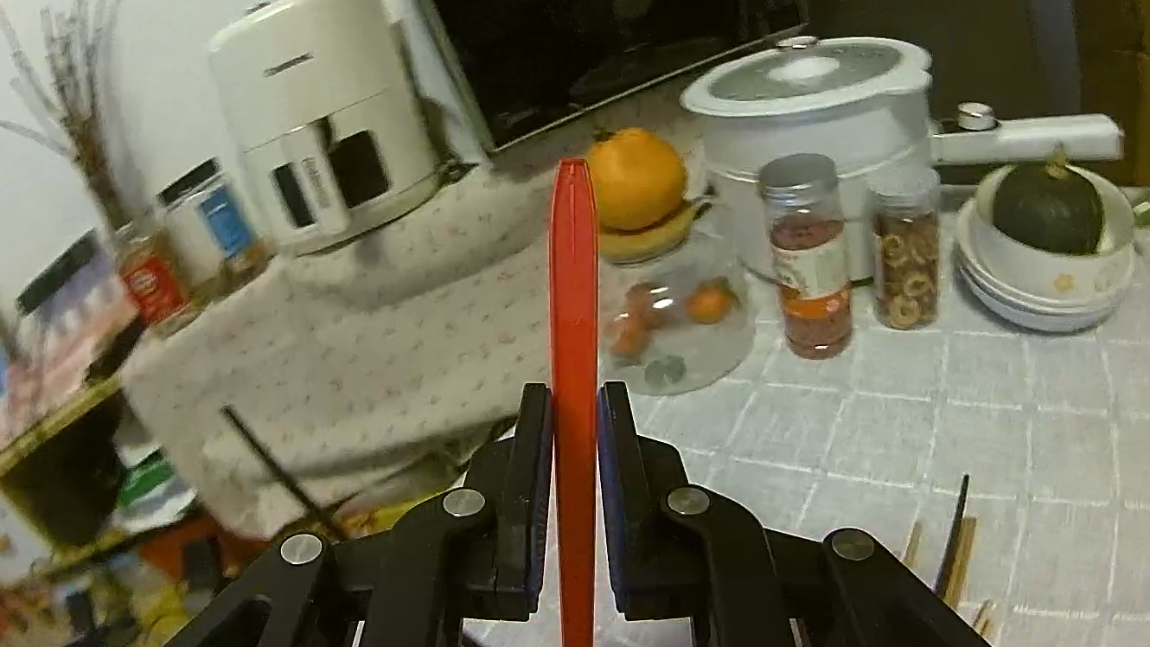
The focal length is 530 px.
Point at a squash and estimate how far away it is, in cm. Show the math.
Pixel: (639, 176)
Endpoints: (628, 128), (648, 226)
Size in pixels = sqrt((648 - 628)**2 + (226 - 128)**2) = 100 px
Real size ~ 7.2 cm
Distance from the camera = focal length * real size / size in pixels = 530 * 7.2 / 100 = 38.2 cm
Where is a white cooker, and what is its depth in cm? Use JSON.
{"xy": [840, 98], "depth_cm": 33.8}
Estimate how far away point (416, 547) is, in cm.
7.0
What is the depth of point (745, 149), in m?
0.404
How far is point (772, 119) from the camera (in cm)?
36.9
